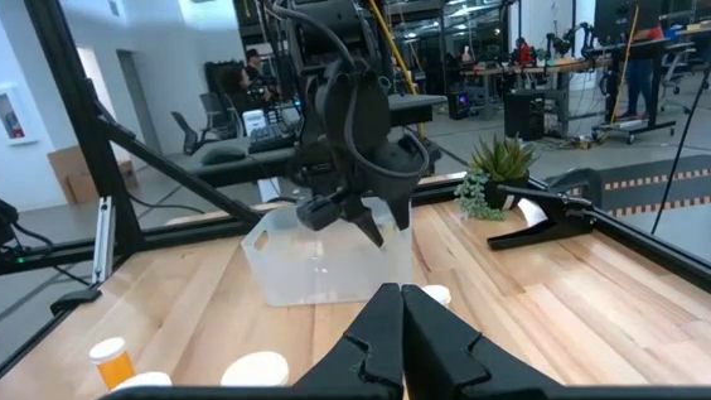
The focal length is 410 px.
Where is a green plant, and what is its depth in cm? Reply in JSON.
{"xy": [503, 159], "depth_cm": 63.5}
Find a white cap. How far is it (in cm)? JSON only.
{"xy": [260, 370], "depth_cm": 27.8}
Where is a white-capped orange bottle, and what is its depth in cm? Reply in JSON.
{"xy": [109, 355], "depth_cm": 33.0}
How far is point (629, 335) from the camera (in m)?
0.36
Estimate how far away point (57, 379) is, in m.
0.41
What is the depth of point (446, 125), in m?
4.82
